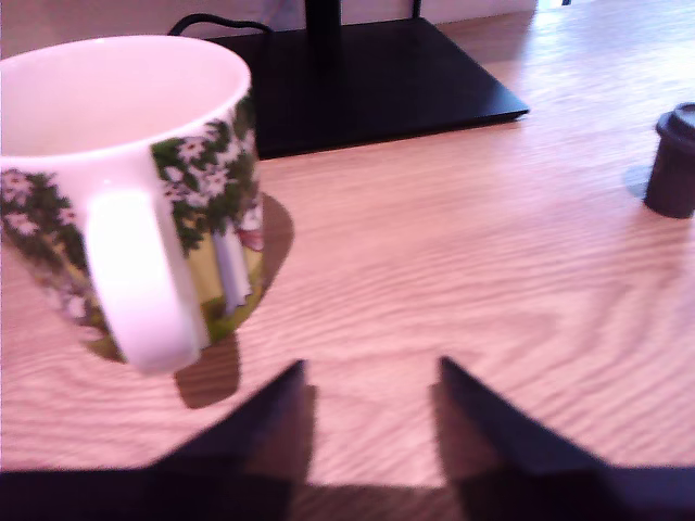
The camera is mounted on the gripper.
pixel of the coffee capsule: (672, 162)
depth at the coffee cup near (131, 185): 11.5 centimeters
